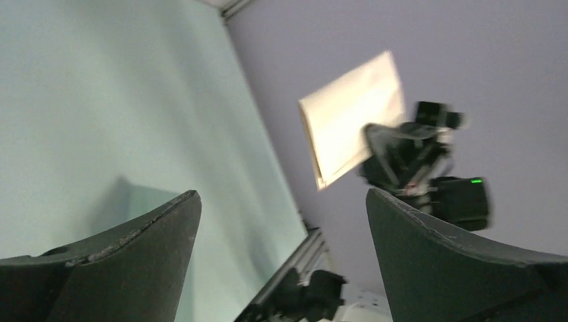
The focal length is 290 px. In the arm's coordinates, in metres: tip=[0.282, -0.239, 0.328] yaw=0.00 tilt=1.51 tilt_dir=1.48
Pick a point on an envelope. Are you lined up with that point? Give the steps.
Envelope: at (360, 100)
Spot straight below the gripper: (38, 278)
Error right in the picture ≈ 0.098 m
Error up in the picture ≈ 0.140 m
Picture right, in the arm's axes = (cos(yaw), sin(yaw)) = (cos(0.00), sin(0.00)) = (1.000, 0.000)
Picture up, in the arm's axes = (-sin(yaw), cos(yaw)) = (0.000, 1.000)
Move = error right * picture right + error up * picture up = 0.098 * (1.000, 0.000) + 0.140 * (0.000, 1.000) = (0.098, 0.140) m
New position = tip + move = (0.282, -0.239) + (0.098, 0.140) = (0.380, -0.099) m
Length of the move = sqrt(0.098^2 + 0.140^2) = 0.171 m
Lined up (within 0.02 m)? 0.171 >= 0.02, so no
